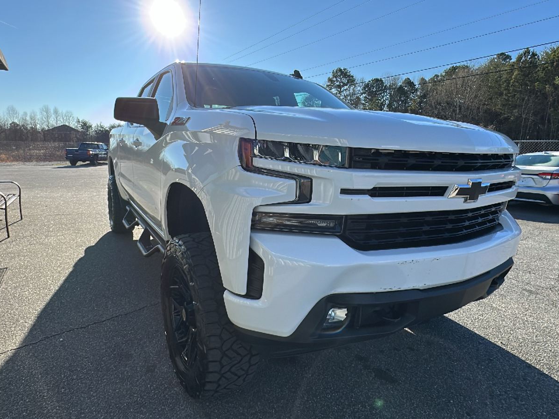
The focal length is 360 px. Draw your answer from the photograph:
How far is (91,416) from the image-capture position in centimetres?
171

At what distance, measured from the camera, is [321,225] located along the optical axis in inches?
56.0

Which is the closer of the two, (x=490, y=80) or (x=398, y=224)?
(x=398, y=224)

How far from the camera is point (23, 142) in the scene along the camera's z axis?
32.9 m

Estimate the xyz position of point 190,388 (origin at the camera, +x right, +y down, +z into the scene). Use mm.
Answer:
(-440, 877, 1769)

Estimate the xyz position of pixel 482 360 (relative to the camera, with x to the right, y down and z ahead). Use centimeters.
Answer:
(128, 95, 230)

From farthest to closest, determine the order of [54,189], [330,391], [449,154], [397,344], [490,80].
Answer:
[490,80]
[54,189]
[397,344]
[330,391]
[449,154]

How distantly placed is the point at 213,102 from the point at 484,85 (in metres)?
43.3

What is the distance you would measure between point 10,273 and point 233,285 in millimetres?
3214

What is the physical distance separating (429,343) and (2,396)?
99.3 inches

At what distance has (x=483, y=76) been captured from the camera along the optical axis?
37897mm

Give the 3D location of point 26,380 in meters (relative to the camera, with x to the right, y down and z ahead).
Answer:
(-1.38, 0.93, 1.95)

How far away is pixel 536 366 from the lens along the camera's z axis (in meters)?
2.25

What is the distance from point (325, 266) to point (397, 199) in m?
0.44

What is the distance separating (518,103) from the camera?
35.5 metres

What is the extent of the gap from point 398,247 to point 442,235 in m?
0.31

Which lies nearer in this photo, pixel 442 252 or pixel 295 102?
pixel 442 252

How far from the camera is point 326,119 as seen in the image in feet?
4.98

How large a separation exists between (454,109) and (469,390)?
4258cm

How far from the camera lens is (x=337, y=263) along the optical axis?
1342 mm

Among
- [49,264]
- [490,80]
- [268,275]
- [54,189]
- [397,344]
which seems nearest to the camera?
[268,275]

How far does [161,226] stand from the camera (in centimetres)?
255

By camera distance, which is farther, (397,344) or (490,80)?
(490,80)
